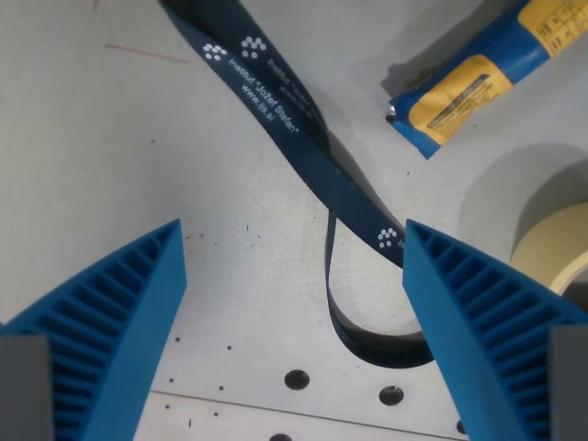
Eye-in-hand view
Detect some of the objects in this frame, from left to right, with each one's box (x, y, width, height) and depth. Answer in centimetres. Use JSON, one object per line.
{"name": "dark blue lanyard", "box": [162, 0, 270, 368], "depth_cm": 29.3}
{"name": "blue and yellow packet", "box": [390, 0, 198, 159], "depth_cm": 27.0}
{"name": "masking tape roll", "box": [511, 203, 77, 92], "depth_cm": 32.3}

